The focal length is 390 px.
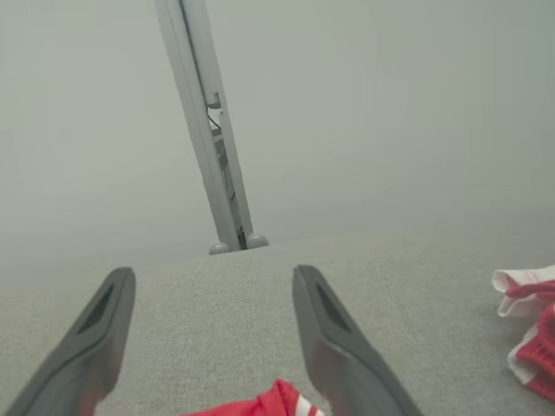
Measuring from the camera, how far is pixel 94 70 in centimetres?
62.7

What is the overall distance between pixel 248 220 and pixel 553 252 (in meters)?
0.484

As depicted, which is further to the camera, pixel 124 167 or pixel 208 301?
pixel 124 167

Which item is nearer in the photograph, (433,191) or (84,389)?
(84,389)

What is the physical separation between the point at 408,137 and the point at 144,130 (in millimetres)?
437

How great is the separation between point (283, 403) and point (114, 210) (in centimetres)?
59.8

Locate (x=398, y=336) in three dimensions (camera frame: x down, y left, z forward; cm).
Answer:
(8.4, -7.8, 26.8)

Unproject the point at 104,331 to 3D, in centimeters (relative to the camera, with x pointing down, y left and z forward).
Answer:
(2.6, 3.6, 7.7)

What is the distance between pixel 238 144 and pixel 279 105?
9.2 cm

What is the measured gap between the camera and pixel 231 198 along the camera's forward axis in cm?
72.9

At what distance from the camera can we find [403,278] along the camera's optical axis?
33.2cm

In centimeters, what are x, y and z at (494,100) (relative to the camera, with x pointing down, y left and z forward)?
(-16.4, -32.9, 68.0)

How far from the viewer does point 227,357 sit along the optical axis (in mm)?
266

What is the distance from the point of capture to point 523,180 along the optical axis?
72.7 centimetres

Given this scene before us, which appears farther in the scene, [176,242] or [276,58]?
[176,242]

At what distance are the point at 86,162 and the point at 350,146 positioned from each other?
46.0cm

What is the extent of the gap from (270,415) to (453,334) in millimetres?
132

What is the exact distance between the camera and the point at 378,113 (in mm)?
680

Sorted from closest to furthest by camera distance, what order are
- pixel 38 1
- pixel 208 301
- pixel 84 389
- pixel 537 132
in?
pixel 84 389
pixel 208 301
pixel 38 1
pixel 537 132

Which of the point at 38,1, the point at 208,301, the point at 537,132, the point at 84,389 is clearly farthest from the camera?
the point at 537,132

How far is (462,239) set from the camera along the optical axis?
0.381 meters

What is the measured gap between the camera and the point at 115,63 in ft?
2.055

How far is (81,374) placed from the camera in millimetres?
67
